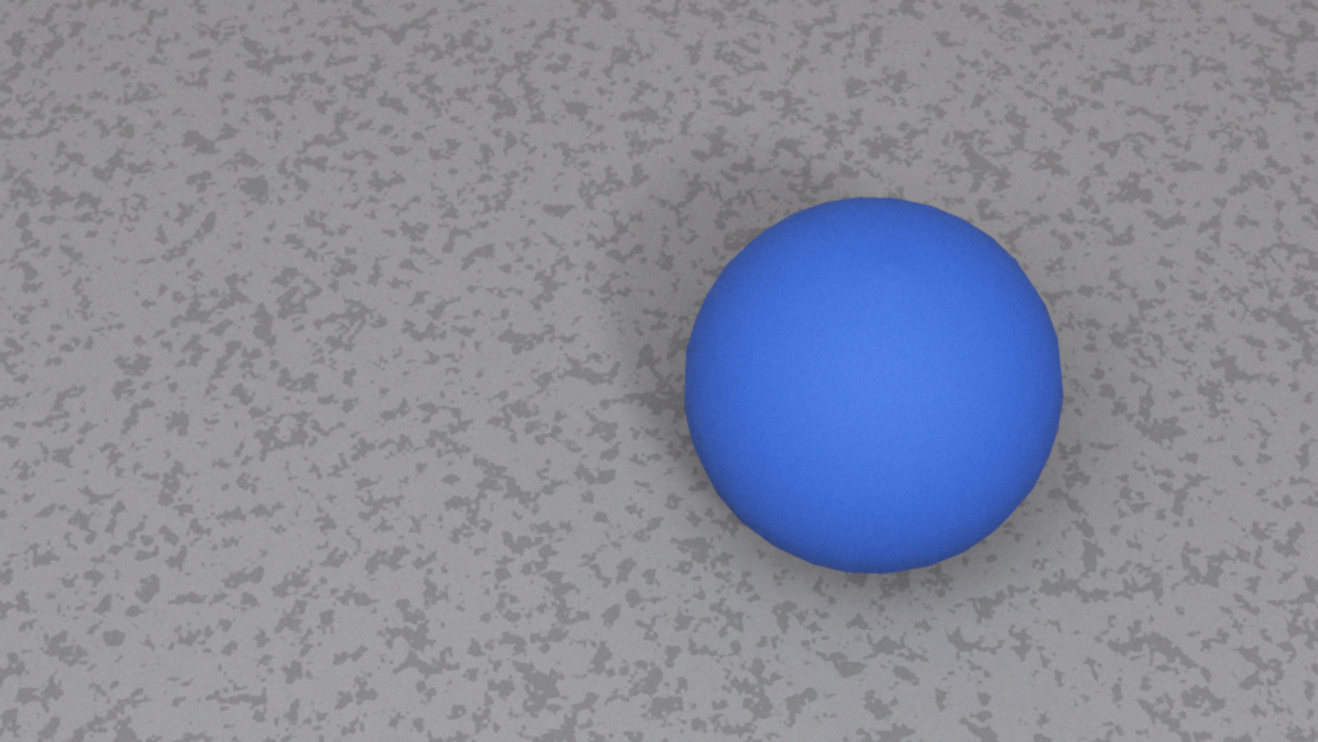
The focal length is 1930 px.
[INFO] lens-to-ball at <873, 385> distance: 263 mm
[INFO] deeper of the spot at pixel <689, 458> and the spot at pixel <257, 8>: the spot at pixel <257, 8>
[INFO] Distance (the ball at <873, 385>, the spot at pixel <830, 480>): 15 mm
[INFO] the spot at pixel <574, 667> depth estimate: 296 mm
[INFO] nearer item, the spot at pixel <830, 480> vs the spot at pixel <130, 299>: the spot at pixel <830, 480>
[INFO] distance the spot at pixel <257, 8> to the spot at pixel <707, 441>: 149 mm
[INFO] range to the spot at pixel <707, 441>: 281 mm
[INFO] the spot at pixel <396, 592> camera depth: 303 mm
